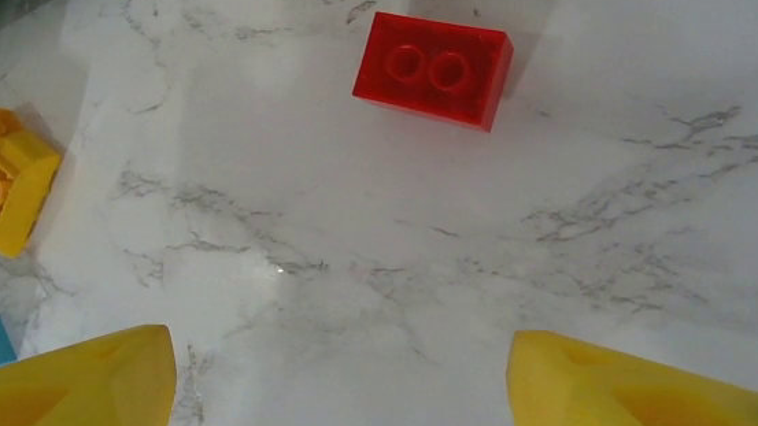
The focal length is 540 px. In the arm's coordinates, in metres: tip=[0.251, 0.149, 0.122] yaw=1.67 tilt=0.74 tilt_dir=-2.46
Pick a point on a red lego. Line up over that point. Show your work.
Red lego: pixel (435, 70)
Going straight down, the gripper lands at: (483, 297)
Error right in the picture ≈ -0.008 m
Error up in the picture ≈ 0.077 m
Picture right, in the arm's axes = (cos(yaw), sin(yaw)) = (cos(1.67), sin(1.67)) = (-0.099, 0.995)
Picture up, in the arm's axes = (-sin(yaw), cos(yaw)) = (-0.995, -0.099)
Move = error right × picture right + error up × picture up = -0.008 × (-0.099, 0.995) + 0.077 × (-0.995, -0.099) = (-0.076, -0.016) m
New position = tip + move = (0.251, 0.149) + (-0.076, -0.016) = (0.175, 0.133) m
Distance to move = √((-0.076)² + (-0.016)²) = 0.078 m
Lined up to begin with (within 0.02 m)? 0.078 ≥ 0.02, so no
